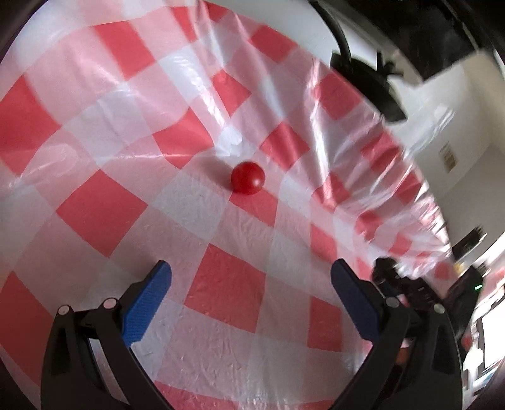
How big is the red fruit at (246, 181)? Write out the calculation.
Physical size ≈ 3.5 cm
Edges: (244, 194), (251, 161)
Size in the image = √((251 - 244)² + (194 - 161)²) = 34 px
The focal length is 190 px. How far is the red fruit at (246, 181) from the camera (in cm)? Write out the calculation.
Distance from the camera = focal length · physical size / size in the image = 190 · 3.5 / 34 = 19.6 cm
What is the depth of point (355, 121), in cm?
22.2
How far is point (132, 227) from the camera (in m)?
0.117
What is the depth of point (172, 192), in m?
0.157
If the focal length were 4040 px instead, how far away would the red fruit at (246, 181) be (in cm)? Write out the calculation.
Distance from the camera = focal length · physical size / size in the image = 4040 · 3.5 / 34 = 415.9 cm
